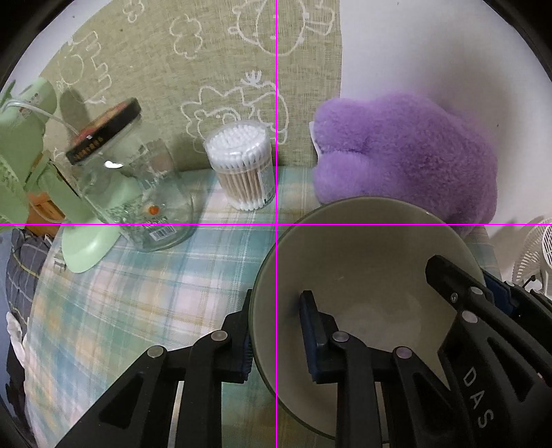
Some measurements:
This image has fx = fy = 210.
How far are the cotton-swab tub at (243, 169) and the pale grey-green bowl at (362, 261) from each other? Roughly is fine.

12 cm

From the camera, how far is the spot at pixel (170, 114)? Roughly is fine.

20 cm

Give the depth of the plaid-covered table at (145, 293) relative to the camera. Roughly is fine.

18 cm

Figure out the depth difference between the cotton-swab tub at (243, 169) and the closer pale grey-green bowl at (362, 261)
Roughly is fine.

5 cm

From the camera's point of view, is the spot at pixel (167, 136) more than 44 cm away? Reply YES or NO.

NO

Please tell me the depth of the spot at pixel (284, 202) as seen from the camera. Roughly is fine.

22 cm

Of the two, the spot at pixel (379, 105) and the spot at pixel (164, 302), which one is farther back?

the spot at pixel (164, 302)

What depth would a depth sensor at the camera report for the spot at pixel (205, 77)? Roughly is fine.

16 cm

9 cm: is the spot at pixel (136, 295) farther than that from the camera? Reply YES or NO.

YES

